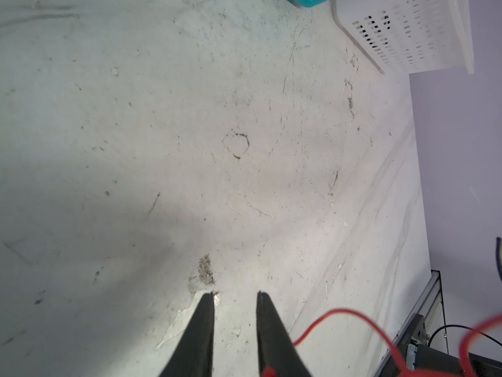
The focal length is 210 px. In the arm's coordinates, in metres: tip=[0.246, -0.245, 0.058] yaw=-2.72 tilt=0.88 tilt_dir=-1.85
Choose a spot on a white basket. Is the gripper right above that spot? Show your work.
White basket: at (412, 35)
Where the gripper would land: (191, 287)
Gap right in the picture ≈ 0.256 m
Gap up in the picture ≈ 0.250 m
Picture right, in the arm's axes = (cos(yaw), sin(yaw)) = (cos(-2.72), sin(-2.72)) = (-0.912, -0.409)
Picture up, in the arm's axes = (-sin(yaw), cos(yaw)) = (0.409, -0.912)
Move = gap right × picture right + gap up × picture up = 0.256 × (-0.912, -0.409) + 0.250 × (0.409, -0.912) = (-0.131, -0.333) m
New position = tip + move = (0.246, -0.245) + (-0.131, -0.333) = (0.115, -0.578) m
Length of the move = √((-0.131)² + (-0.333)²) = 0.358 m
Lined up (within 0.02 m)? 0.358 ≥ 0.02, so no
